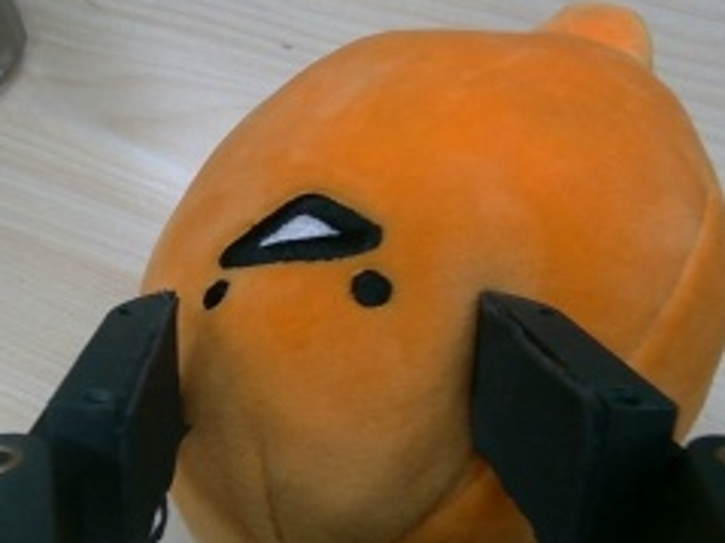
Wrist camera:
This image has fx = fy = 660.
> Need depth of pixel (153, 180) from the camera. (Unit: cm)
23.3
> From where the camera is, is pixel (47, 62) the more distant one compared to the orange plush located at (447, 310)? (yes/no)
Yes.
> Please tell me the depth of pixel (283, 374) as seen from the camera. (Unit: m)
0.096
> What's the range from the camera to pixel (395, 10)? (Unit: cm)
27.5
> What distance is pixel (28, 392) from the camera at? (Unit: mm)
197
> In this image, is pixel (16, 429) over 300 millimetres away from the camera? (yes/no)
No.
